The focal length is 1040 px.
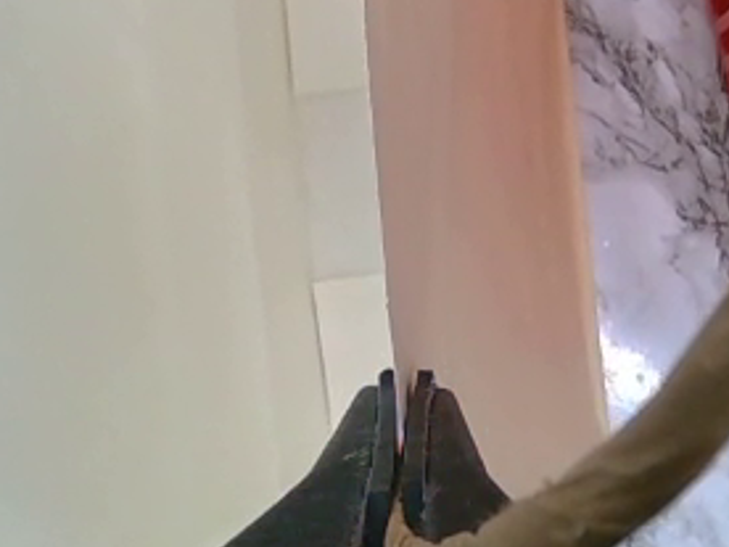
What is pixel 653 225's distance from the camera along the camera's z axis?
418 millimetres

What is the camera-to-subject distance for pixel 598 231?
0.420 meters

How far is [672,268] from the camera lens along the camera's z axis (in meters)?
0.418

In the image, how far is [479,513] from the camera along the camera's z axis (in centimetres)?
9.7

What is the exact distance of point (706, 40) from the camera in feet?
1.366

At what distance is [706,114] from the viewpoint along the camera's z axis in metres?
0.416

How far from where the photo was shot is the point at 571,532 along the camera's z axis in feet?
0.236

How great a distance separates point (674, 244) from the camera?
16.43 inches
